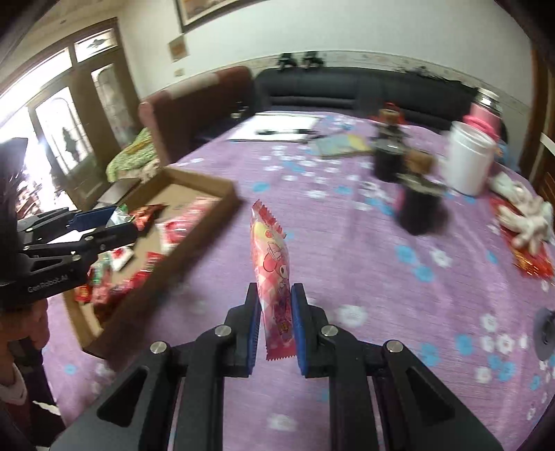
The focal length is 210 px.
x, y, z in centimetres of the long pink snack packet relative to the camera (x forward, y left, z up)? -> (12.0, 0.4, -0.9)
